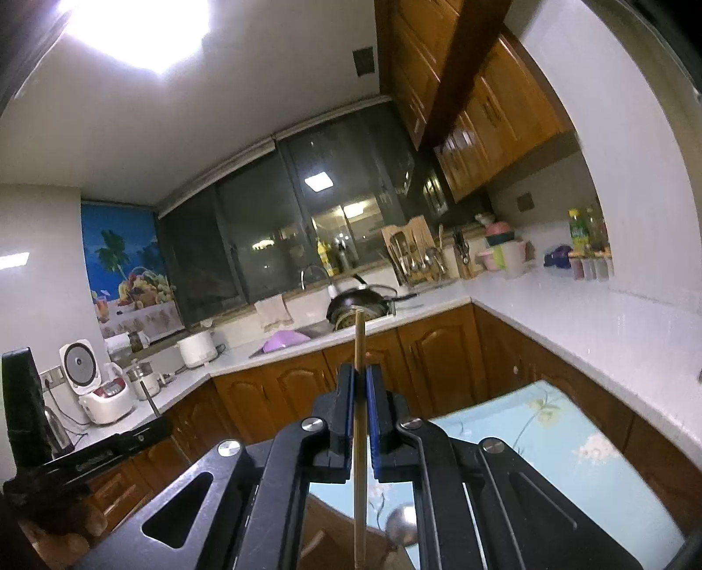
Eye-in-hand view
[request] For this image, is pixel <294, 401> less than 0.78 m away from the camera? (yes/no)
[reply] no
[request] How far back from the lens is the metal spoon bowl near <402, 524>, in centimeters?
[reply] Estimated at 13.9 cm.
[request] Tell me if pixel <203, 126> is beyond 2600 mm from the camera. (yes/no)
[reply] no
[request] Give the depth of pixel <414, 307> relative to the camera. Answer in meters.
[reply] I'd say 1.254 m.
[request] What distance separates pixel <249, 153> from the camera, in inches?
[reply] It's roughly 71.0 in from the lens.
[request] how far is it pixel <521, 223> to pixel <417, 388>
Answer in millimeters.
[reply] About 1130 mm.
